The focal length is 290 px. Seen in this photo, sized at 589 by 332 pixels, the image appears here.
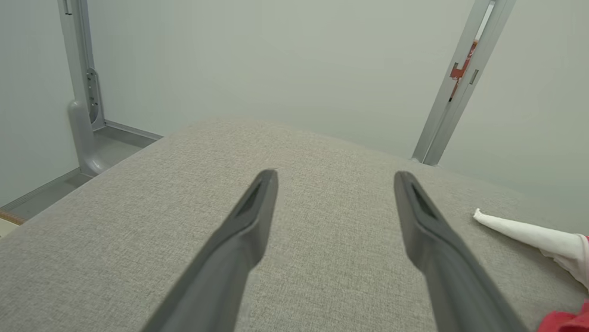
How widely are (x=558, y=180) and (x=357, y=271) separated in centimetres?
76.9

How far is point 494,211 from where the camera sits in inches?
14.14

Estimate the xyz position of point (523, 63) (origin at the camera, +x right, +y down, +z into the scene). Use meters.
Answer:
(0.520, -0.233, 0.597)

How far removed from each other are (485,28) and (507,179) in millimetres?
392

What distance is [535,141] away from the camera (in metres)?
0.656

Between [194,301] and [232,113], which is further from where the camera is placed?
[232,113]

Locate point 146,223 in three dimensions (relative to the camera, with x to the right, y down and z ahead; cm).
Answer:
(-13.2, 5.1, 27.6)

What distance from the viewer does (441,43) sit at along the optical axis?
631 millimetres

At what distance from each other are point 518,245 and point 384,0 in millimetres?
570

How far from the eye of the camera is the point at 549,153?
65.8cm

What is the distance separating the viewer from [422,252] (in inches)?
3.06

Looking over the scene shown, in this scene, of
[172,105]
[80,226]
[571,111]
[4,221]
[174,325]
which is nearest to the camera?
[174,325]

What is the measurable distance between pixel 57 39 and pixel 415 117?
80.6 centimetres

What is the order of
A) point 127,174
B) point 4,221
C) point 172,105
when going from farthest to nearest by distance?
1. point 172,105
2. point 4,221
3. point 127,174

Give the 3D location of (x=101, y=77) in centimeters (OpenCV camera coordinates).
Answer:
(-58.8, -27.2, 94.1)

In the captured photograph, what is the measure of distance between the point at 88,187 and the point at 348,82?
1.931ft

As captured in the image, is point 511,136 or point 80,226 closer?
point 80,226

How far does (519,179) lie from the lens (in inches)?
27.91

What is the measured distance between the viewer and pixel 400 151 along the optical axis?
0.772 m

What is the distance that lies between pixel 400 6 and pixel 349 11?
0.376ft

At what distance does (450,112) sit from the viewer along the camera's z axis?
0.691m

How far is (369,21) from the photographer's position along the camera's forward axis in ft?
2.159
